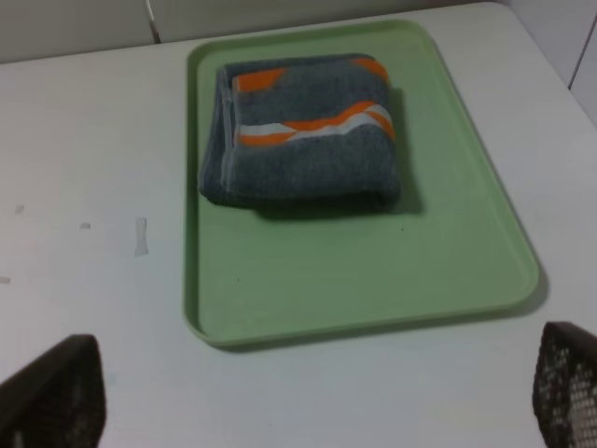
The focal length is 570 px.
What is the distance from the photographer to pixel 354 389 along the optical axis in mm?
389

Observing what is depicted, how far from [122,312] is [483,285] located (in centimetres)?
27.5

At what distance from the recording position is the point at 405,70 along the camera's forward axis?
1.955 ft

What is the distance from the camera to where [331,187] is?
1.487 feet

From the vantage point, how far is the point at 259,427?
0.376 m

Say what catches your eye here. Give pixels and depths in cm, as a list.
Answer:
- towel (226, 126): 50.6 cm

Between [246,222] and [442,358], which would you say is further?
[246,222]

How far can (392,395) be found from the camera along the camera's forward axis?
38.6 centimetres

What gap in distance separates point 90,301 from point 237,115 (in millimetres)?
198

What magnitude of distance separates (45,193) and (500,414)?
1.350 feet

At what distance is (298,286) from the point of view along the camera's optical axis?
0.440 metres

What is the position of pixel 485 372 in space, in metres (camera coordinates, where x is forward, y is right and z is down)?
(0.393, 0.127, 0.102)

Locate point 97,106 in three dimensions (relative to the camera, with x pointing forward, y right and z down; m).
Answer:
(0.580, -0.206, -0.120)

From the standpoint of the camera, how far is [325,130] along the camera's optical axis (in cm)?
48.2

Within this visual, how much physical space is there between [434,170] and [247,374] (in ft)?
0.806

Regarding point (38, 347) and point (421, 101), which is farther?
point (421, 101)

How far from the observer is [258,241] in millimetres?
468

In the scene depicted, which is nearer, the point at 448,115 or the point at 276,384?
the point at 276,384
